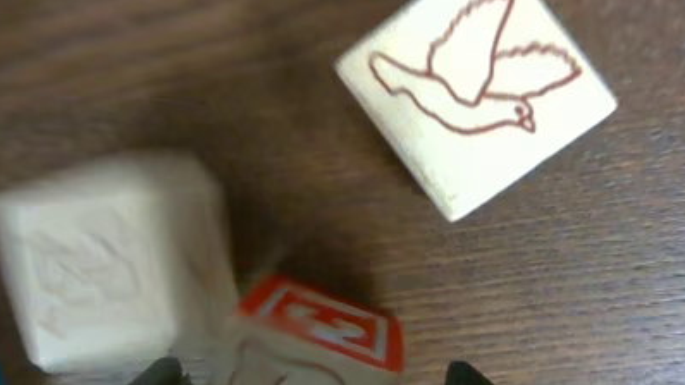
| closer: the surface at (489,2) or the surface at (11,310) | the surface at (489,2) |
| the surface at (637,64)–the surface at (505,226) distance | 4.0 cm |
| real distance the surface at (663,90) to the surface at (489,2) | 4.9 cm |
